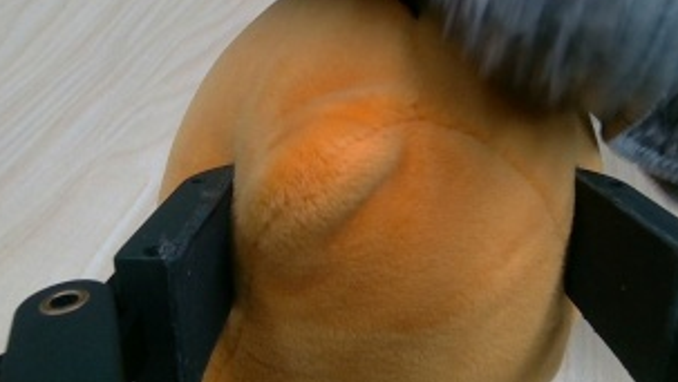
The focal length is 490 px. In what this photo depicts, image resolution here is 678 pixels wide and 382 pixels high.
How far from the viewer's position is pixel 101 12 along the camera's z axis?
290 mm

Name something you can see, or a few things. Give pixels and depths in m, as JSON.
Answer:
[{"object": "orange plush toy", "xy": [385, 233], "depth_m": 0.071}, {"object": "table", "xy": [16, 65], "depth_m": 0.257}]

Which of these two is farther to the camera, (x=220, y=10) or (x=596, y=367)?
(x=220, y=10)

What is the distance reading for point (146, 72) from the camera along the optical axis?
0.255 meters

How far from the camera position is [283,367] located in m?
0.081

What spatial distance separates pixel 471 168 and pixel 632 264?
0.028 m

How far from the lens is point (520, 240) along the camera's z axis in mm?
76

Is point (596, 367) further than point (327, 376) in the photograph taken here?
Yes

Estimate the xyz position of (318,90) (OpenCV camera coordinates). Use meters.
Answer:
(-0.003, -0.016, 0.076)

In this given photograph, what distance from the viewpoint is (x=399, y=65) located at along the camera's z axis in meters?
0.084

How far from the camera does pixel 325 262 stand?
7.3 centimetres

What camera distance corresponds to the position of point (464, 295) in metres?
0.073

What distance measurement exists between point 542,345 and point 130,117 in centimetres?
21.1

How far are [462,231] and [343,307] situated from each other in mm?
21

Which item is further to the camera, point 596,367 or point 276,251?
point 596,367

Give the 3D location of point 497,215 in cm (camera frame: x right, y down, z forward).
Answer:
(2.5, 0.4, 7.5)

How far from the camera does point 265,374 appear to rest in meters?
0.083

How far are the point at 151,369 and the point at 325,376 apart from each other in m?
0.026
